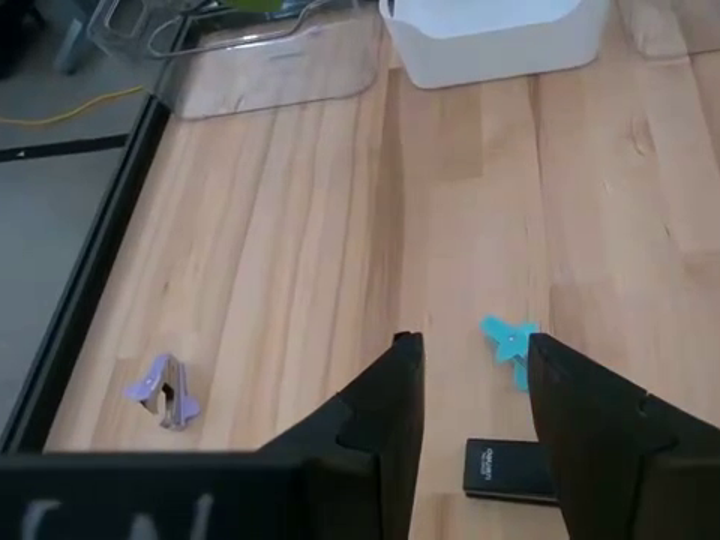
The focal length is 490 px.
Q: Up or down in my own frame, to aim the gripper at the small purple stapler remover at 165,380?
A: down
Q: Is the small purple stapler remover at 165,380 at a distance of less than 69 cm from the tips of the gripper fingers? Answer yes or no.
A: yes
